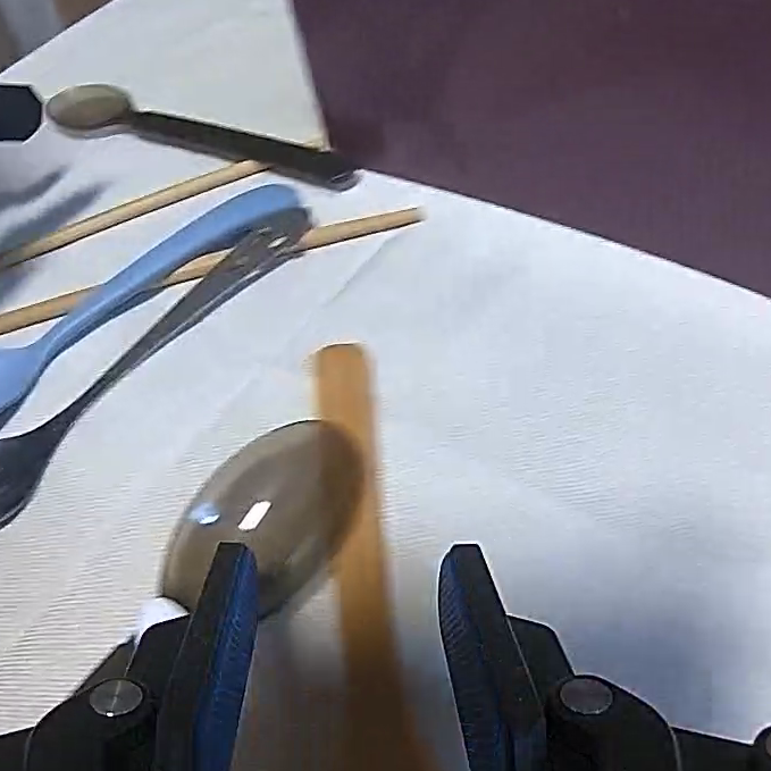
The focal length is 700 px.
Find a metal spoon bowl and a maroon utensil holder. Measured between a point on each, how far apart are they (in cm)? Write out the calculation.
Metal spoon bowl: at (275, 510), depth ≈ 13.6 cm
Maroon utensil holder: at (610, 53), depth ≈ 14.2 cm
Offset in the image plane ≈ 12.7 cm
Depth offset = 14.2 − 13.6 = 0.6 cm
Distance = √(offset in the image plane² + depth offset²) = √(12.7² + 0.6²) = 12.7 cm
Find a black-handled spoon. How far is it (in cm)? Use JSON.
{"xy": [190, 127], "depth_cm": 25.3}
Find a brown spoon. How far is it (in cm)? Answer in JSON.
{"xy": [385, 704], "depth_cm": 12.0}
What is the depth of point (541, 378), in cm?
16.0
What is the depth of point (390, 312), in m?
0.180
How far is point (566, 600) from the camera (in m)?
0.127
